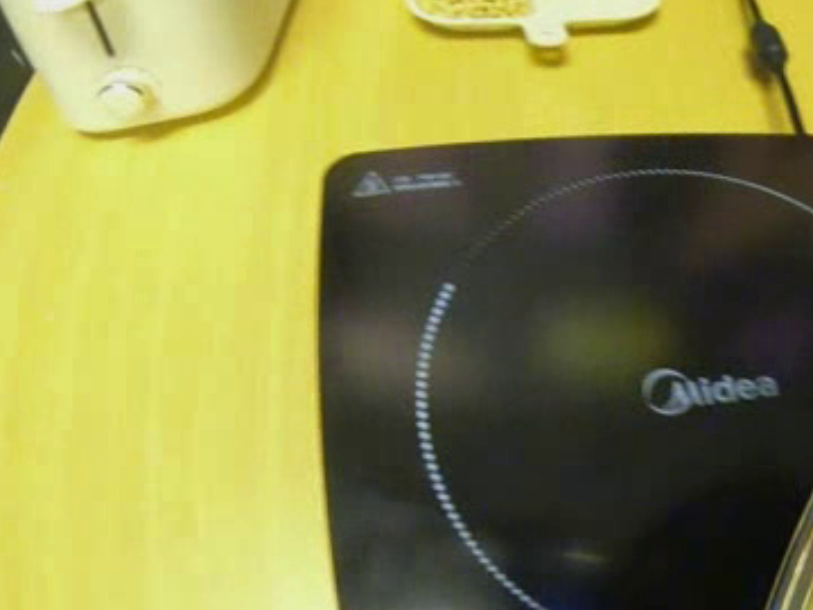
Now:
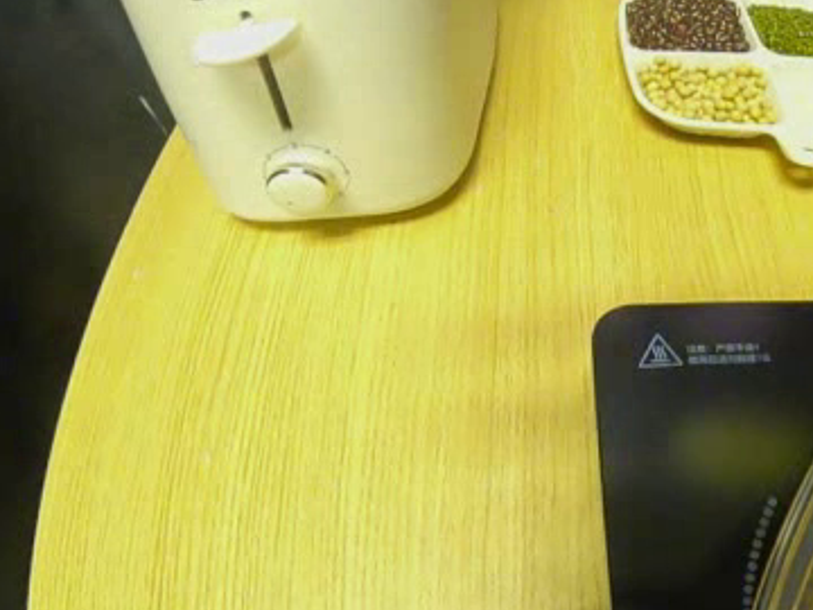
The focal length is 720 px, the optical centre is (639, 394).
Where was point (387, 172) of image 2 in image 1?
[192, 83]
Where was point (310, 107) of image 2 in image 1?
[127, 38]
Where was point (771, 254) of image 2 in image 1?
[512, 120]
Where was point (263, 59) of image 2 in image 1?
[87, 5]
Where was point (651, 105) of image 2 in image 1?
[422, 11]
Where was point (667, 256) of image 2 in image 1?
[422, 130]
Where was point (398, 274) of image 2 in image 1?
[205, 164]
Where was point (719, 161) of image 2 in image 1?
[476, 51]
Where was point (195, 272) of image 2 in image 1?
[45, 179]
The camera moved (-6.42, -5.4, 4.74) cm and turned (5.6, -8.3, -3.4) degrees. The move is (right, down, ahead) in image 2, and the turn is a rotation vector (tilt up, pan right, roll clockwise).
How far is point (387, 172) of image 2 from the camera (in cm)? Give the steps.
Match in image 1: (192, 83)
Lens distortion: too large to triangulate
Depth ~ 28.5 cm
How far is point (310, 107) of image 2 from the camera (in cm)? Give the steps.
Match in image 1: (127, 38)
Lens distortion: too large to triangulate
Depth ~ 24.3 cm
